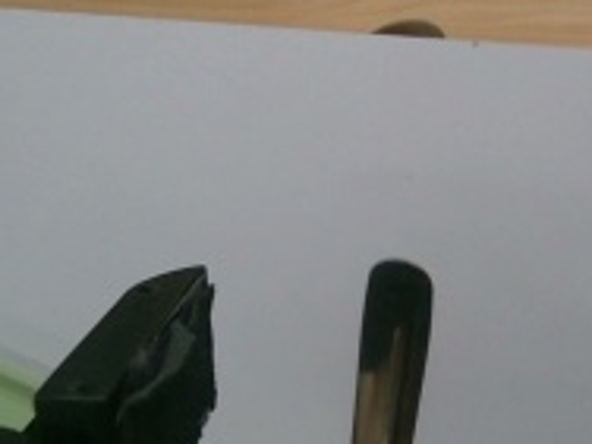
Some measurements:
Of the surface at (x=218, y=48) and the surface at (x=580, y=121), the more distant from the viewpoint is the surface at (x=218, y=48).
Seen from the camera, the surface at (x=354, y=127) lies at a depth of 317mm.
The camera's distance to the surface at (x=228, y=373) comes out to 254mm.
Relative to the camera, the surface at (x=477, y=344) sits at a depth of 229mm.
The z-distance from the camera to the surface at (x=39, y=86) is 426mm.
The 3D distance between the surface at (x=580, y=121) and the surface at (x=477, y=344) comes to 111mm.
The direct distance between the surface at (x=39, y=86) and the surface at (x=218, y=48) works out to 114mm.
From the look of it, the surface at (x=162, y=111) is 372mm from the camera.
